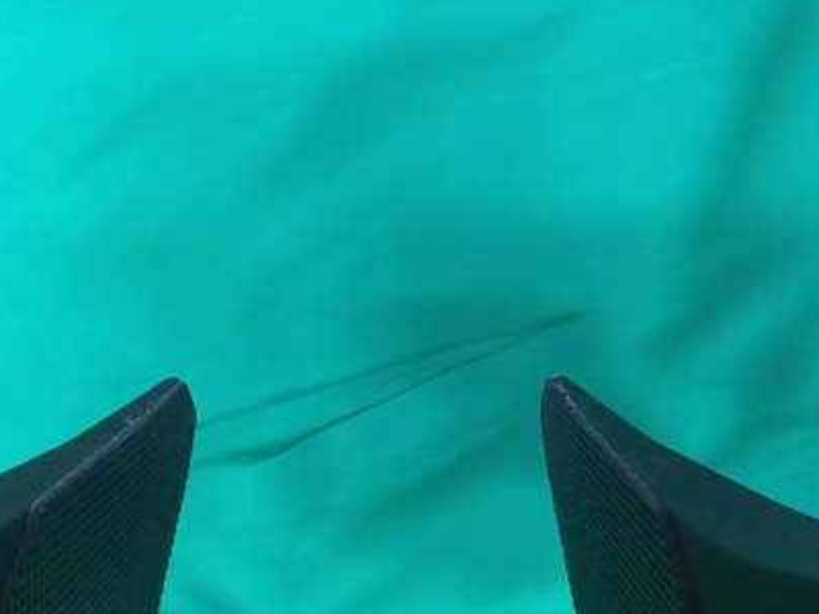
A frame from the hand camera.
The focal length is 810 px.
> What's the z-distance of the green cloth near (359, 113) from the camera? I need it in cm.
Somewhere near 19.5 cm.
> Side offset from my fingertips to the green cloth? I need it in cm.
From here, 0.2 cm to the left.
